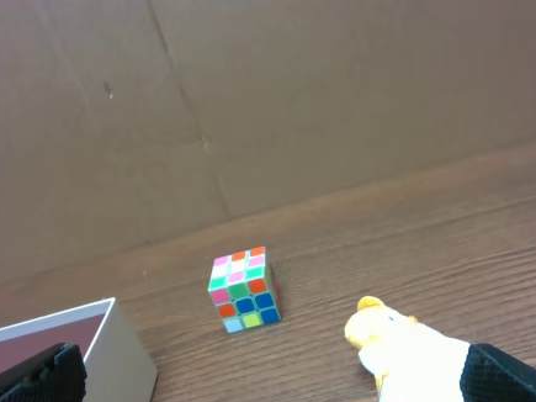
Question: Which is closer to your fingertips, the white-and-yellow duck toy at (413, 370) or the colourful cube at (243, 290)?
(A) the white-and-yellow duck toy (B) the colourful cube
Answer: A

